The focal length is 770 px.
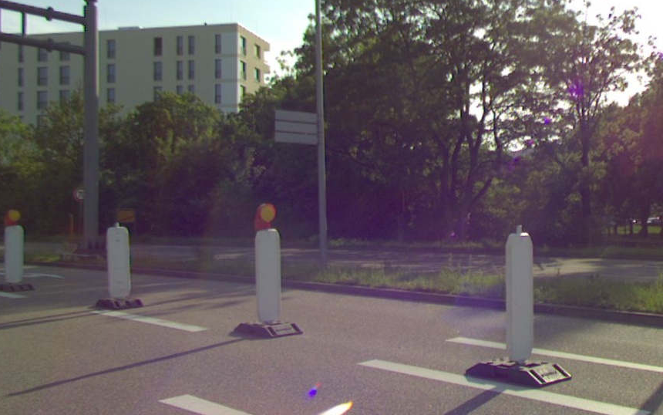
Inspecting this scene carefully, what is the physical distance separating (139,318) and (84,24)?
43.7 feet

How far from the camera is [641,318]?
28.5ft

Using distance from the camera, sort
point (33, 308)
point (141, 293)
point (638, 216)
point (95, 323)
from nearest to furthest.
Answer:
point (95, 323)
point (33, 308)
point (141, 293)
point (638, 216)

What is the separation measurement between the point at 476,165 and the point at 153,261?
1726 cm

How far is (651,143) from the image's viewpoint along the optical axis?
45.6 meters

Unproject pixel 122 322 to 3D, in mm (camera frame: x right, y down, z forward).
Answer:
(-2681, 1467, 10854)

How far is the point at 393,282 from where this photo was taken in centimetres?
1312

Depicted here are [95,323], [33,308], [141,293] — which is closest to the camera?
[95,323]

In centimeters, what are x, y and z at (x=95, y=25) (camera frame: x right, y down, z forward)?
(-627, -483, 2237)

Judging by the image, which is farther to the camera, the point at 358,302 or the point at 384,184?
the point at 384,184

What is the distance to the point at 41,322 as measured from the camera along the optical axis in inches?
445

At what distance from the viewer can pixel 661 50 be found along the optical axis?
28.1 meters

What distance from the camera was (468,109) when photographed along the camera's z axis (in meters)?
35.9

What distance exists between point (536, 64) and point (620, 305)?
1894cm

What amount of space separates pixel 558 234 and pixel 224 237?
21.1 m

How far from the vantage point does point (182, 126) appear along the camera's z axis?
5586cm

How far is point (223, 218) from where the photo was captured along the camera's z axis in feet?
138

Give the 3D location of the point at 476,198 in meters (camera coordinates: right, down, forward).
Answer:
(6.63, -0.38, 34.74)

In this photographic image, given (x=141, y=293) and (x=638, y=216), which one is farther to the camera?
(x=638, y=216)

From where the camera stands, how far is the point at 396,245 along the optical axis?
34.0 metres

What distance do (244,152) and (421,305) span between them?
35406 millimetres

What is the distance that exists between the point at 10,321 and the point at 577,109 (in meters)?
24.7

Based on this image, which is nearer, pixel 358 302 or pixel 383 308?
pixel 383 308
